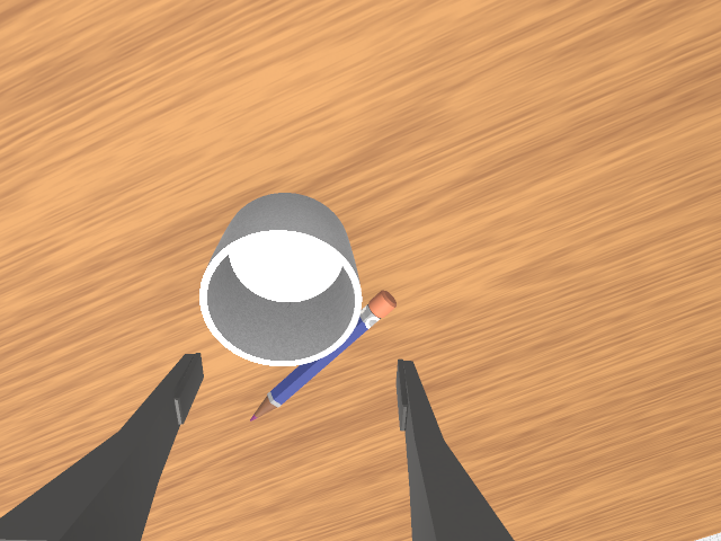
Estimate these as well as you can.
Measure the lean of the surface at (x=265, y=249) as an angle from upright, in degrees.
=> 90
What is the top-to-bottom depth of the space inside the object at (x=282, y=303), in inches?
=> 1.4
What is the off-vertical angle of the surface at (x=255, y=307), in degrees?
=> 4
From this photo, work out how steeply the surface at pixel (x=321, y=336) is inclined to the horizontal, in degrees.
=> 88
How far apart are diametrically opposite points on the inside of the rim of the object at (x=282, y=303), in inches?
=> 1.8
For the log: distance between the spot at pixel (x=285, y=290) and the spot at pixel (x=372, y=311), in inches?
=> 1.4
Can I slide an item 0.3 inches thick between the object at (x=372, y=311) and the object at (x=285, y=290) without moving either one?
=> yes
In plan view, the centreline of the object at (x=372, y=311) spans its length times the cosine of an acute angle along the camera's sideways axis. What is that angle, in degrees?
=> 45
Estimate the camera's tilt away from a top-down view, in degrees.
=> 29
